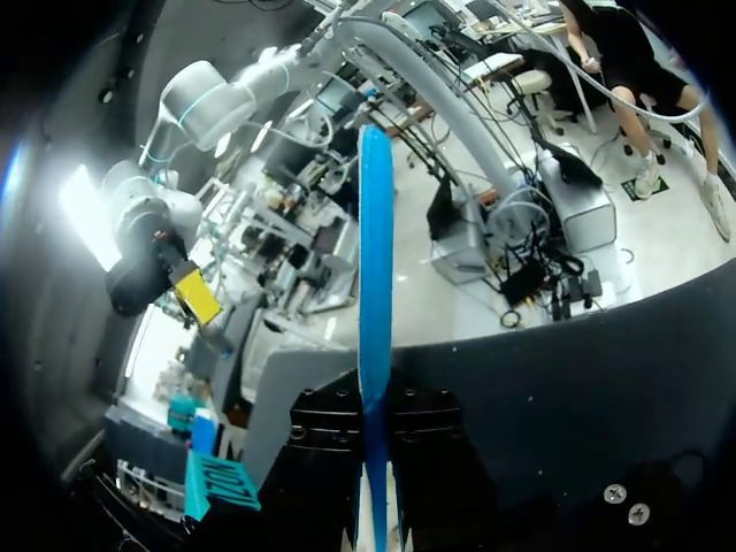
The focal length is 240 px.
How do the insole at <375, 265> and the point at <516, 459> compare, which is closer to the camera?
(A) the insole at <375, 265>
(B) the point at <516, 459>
(A)

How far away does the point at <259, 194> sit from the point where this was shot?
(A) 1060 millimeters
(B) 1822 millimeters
(B)

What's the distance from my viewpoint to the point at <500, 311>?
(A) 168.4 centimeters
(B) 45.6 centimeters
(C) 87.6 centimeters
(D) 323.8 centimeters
(C)

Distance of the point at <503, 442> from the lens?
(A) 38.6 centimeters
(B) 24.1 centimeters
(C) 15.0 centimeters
(C)

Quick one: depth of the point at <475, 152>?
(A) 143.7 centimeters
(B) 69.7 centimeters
(B)

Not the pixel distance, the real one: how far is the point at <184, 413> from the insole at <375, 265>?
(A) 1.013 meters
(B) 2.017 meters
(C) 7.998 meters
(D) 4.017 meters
(B)

